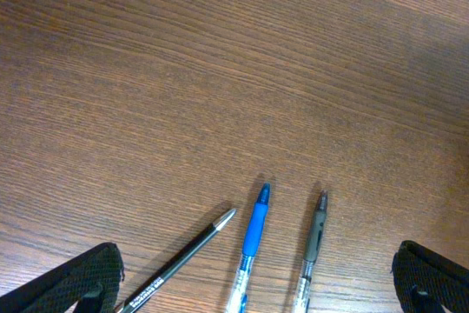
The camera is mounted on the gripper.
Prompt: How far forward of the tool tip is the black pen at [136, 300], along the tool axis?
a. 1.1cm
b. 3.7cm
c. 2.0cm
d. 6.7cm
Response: d

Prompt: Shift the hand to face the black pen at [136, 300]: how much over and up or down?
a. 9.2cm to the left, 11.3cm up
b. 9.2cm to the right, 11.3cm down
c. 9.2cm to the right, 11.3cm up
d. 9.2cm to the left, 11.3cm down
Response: d

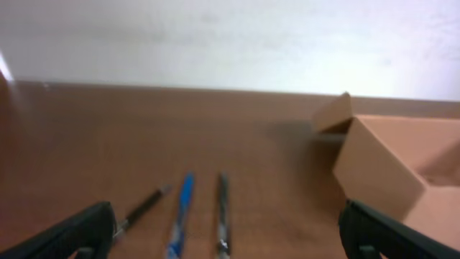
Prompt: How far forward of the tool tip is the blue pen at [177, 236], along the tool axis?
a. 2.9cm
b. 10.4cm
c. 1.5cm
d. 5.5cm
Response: b

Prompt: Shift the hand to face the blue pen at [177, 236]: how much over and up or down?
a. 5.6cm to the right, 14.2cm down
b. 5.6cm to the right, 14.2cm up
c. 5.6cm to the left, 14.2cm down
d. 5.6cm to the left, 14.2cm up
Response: c

